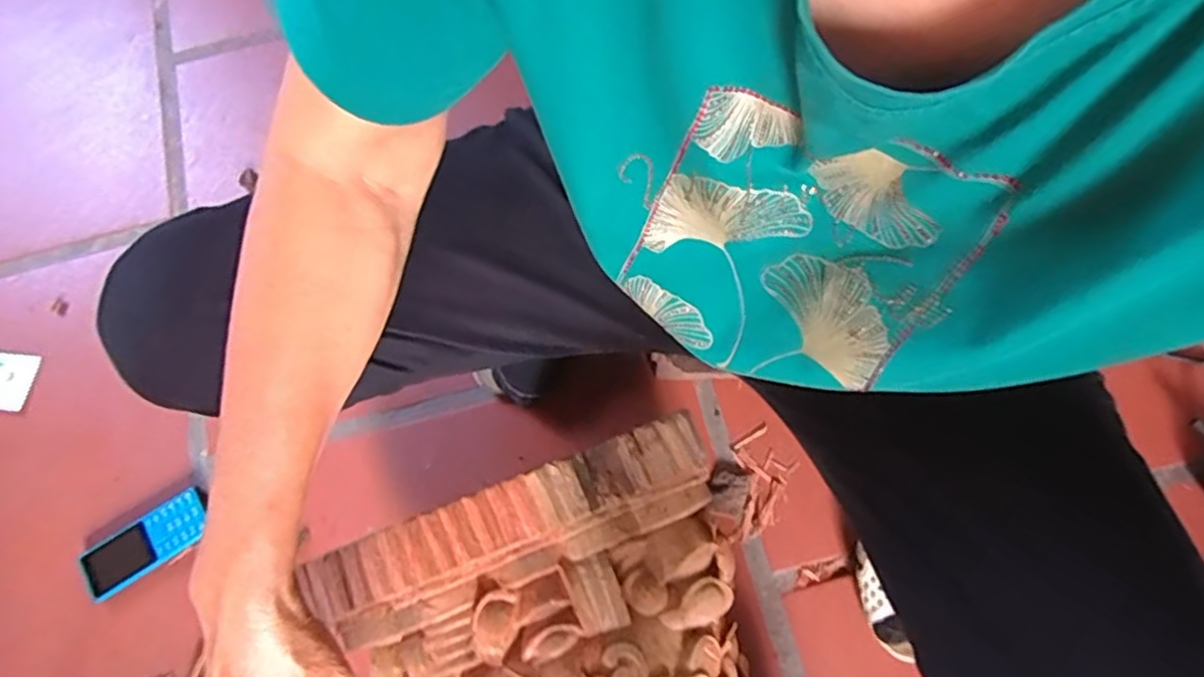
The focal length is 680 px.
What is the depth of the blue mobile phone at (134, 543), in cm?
65.3
